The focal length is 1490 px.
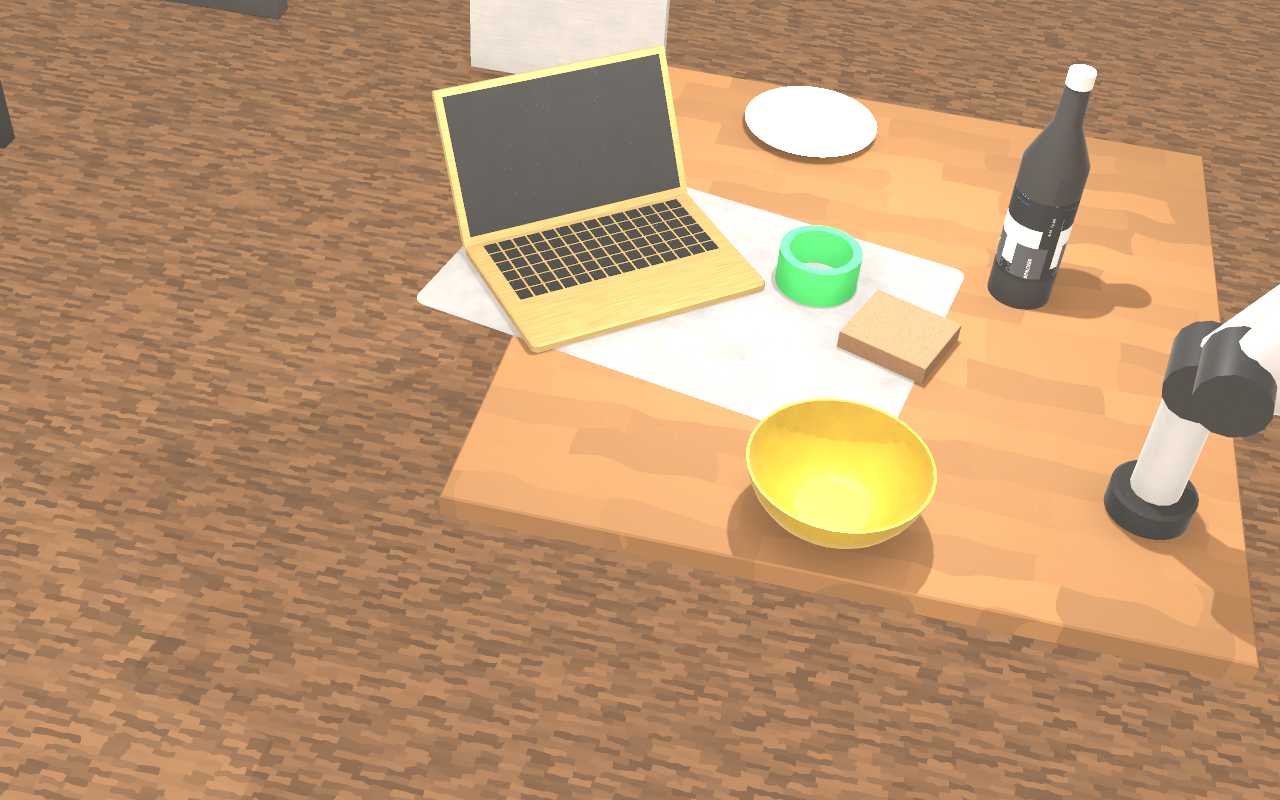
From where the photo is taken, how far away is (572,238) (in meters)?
1.818

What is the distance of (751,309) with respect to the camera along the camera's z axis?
69.21 inches

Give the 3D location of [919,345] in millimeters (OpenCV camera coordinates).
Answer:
(316, -62, 1690)

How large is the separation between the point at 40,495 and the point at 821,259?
1306 mm

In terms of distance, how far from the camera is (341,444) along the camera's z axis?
8.079ft

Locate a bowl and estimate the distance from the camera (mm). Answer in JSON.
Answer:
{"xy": [840, 472], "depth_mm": 1555}

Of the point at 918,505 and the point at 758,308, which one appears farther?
the point at 758,308

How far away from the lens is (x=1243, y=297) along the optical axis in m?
2.919

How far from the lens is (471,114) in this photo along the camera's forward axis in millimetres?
1766

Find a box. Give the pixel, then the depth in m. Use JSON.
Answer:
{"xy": [899, 336], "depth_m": 1.700}

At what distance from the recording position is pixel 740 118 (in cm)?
207.2

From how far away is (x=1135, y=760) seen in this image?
82.54 inches

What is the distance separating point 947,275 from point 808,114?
1.244 ft

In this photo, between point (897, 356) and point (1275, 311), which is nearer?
point (1275, 311)

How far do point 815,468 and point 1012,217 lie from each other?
417 millimetres

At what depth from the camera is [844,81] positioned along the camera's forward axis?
3.440 m

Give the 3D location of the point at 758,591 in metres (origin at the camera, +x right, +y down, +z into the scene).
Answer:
(0.181, 0.293, 2.283)

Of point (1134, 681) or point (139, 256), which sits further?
point (139, 256)

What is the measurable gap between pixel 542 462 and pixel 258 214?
1573mm
